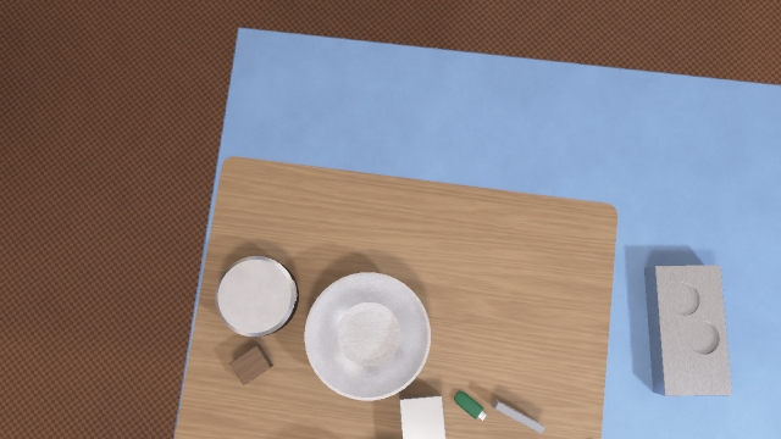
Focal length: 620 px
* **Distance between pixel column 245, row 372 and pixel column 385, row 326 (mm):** 155 mm
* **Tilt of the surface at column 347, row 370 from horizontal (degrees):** 43 degrees
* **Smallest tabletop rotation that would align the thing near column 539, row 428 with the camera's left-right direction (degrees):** 28 degrees
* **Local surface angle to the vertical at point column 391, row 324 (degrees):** 87 degrees
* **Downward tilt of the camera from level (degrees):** 82 degrees
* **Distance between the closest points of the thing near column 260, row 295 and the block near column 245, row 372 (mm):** 9 mm
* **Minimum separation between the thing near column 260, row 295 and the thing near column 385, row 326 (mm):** 21 mm
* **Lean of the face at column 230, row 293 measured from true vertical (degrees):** 90 degrees
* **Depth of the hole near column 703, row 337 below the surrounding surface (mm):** 5 mm
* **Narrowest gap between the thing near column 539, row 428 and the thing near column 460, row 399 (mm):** 8 mm
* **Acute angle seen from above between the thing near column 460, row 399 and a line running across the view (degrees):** 39 degrees
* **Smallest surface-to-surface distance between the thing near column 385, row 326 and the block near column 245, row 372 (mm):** 49 mm
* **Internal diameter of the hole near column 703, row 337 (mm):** 35 mm
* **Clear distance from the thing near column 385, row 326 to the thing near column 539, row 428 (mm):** 87 mm
